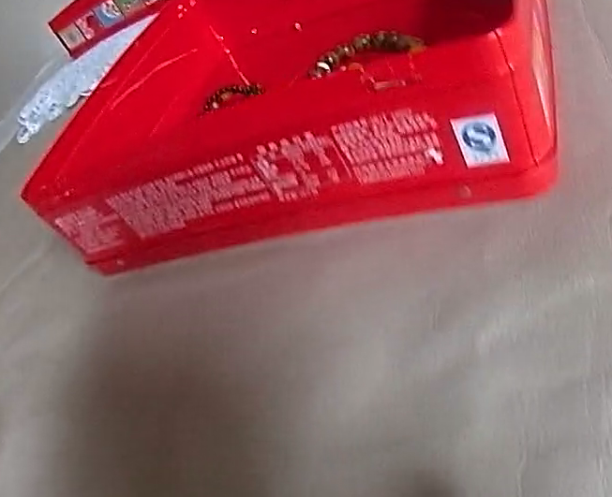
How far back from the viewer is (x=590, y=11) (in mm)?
264

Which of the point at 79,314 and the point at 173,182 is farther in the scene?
the point at 79,314

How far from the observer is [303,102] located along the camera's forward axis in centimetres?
19.2

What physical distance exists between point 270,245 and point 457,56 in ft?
0.391

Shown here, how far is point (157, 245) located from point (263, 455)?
0.132 m

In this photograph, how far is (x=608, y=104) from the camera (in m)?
0.211

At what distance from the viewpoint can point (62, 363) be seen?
0.281 meters

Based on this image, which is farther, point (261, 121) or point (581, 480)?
point (261, 121)

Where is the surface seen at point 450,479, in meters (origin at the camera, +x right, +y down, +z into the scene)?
(0.039, 0.063, 0.144)

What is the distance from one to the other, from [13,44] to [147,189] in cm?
99.8

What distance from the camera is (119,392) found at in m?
0.240

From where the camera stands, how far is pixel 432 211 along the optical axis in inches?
8.48

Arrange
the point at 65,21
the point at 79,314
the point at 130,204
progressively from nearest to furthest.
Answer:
1. the point at 130,204
2. the point at 79,314
3. the point at 65,21

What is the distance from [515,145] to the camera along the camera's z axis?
18.3 centimetres

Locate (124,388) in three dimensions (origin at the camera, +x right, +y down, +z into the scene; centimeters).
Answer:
(-8.1, 5.8, 23.9)

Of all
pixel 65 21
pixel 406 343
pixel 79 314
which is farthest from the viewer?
pixel 65 21

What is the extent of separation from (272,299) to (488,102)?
11.0 cm

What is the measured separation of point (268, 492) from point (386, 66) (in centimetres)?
13.8

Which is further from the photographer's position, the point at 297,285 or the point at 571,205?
the point at 297,285

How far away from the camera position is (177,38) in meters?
0.398

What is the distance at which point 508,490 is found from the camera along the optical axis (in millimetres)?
134

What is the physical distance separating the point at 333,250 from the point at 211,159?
60 millimetres

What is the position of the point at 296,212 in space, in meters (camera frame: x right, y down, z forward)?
(-0.004, -0.015, 0.236)
